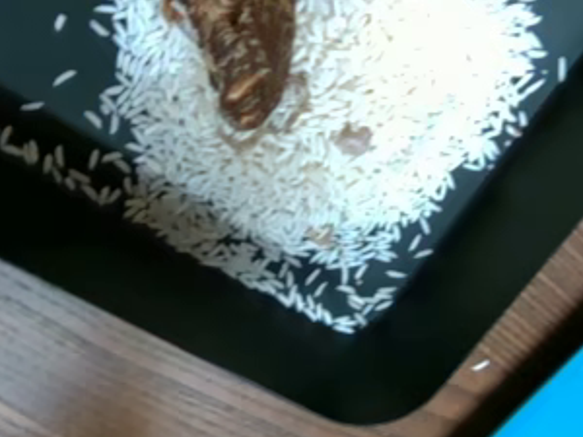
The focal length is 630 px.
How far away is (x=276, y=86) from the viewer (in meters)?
0.167

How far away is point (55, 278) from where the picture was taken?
0.171 m

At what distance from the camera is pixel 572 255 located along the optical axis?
220 millimetres

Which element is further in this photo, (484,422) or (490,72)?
(484,422)

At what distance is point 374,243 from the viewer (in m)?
0.211

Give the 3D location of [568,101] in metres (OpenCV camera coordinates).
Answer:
(0.085, -0.036, 0.192)

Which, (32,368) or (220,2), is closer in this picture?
(220,2)

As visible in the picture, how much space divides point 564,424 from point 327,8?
0.183m

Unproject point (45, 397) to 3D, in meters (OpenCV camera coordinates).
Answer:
(-0.090, 0.065, 0.229)

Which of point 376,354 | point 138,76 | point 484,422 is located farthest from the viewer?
point 484,422

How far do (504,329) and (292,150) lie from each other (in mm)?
105

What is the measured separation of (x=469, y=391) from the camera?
0.782ft

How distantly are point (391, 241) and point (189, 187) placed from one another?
6.9 cm

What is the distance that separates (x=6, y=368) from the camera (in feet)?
0.735

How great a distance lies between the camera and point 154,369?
0.747 feet

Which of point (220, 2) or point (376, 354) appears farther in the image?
point (376, 354)

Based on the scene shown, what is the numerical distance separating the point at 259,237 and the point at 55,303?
7.5 centimetres

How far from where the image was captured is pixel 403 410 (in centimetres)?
18.9

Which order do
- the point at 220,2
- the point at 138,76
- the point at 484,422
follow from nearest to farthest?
the point at 220,2, the point at 138,76, the point at 484,422

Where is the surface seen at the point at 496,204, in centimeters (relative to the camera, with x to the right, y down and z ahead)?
(6.5, -0.4, 19.9)

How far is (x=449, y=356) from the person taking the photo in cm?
18.6

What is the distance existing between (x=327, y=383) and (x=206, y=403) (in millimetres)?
55
